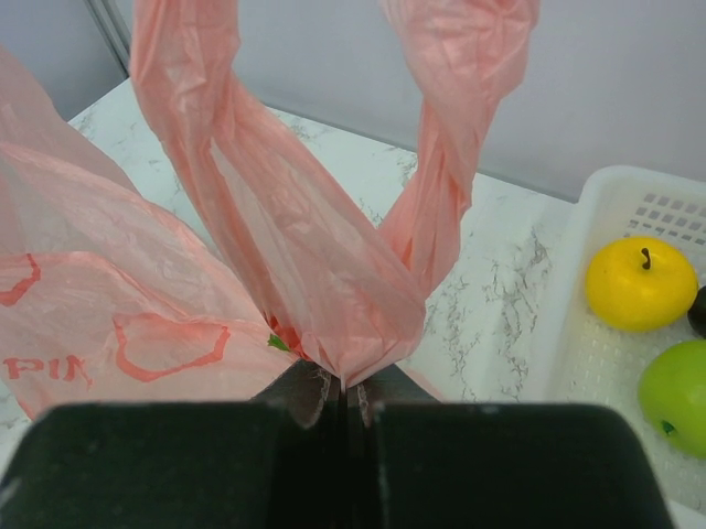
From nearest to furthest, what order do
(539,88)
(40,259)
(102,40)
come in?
(40,259) → (539,88) → (102,40)

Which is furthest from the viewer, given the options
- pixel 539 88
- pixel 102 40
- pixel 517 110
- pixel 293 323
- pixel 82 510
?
pixel 102 40

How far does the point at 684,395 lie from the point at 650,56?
27.4cm

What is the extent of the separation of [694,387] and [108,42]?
0.852 m

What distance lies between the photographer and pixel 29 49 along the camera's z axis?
0.594 metres

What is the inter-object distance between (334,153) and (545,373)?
0.376 metres

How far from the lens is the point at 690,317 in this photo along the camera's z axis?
364 mm

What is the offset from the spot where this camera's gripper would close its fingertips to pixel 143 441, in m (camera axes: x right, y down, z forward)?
(-0.014, -0.007, -0.117)

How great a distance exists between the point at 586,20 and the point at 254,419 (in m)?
0.447

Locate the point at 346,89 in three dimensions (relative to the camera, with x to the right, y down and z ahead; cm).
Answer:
(-0.5, -22.3, 54.5)

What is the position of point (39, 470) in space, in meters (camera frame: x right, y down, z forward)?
(-0.023, 0.015, 0.031)

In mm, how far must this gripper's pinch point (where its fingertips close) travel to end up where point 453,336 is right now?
268

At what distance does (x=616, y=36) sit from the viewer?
1.183 ft

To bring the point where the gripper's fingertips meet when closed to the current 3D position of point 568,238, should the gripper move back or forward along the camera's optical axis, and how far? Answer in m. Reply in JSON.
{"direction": "forward", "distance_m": 0.176}

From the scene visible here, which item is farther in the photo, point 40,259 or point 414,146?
point 414,146

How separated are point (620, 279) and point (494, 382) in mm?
131

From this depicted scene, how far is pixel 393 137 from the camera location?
557 millimetres

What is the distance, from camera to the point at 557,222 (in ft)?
1.523

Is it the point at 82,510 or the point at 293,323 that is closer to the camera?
the point at 82,510

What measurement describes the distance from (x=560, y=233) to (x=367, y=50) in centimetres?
29.4

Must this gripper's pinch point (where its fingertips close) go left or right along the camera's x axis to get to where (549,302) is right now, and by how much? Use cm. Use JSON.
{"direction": "right", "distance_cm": 13.8}

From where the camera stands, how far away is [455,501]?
0.030 m

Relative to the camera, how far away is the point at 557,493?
30 millimetres

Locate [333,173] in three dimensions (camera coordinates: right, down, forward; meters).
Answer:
(-0.021, -0.112, 0.526)

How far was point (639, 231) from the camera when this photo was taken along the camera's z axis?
0.381 meters

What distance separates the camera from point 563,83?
410mm

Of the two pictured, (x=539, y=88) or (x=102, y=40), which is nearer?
(x=539, y=88)
